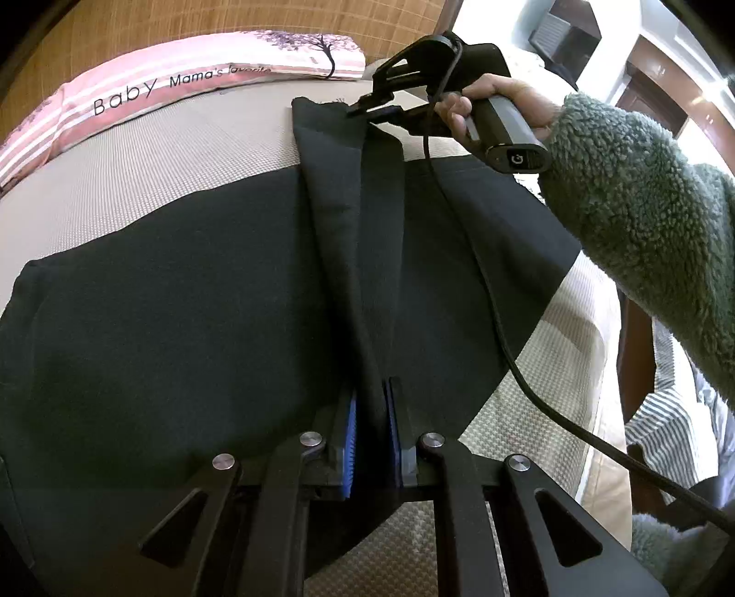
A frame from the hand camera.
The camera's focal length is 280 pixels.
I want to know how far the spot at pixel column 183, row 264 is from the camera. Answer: ~5 inches
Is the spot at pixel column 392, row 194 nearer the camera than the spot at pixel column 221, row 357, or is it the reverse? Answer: the spot at pixel column 221, row 357
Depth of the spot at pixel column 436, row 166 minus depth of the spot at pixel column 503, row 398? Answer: ~5 inches
